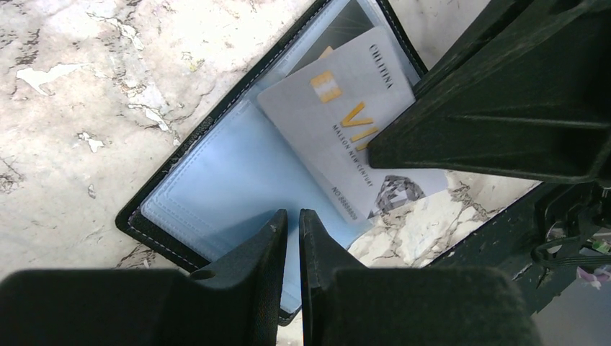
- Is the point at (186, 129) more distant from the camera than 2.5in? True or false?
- true
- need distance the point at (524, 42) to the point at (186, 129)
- approx 4.9in
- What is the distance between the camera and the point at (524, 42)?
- Maybe 3.7in.
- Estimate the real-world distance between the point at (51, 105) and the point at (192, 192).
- My estimate is 2.3in.
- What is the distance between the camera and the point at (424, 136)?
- It's roughly 4.8in from the lens.
